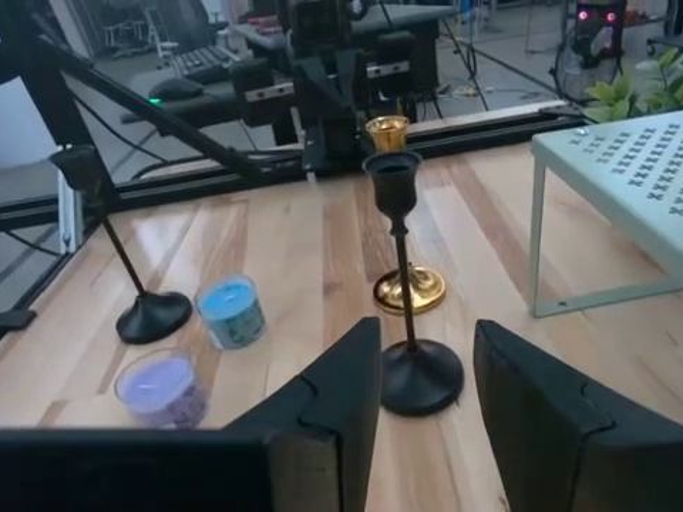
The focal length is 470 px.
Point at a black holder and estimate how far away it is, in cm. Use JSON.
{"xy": [158, 313], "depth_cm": 42.1}
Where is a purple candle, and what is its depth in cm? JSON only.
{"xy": [161, 393], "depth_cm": 31.2}
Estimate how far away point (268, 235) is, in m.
0.551
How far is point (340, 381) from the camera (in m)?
0.073
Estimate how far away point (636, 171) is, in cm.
23.9
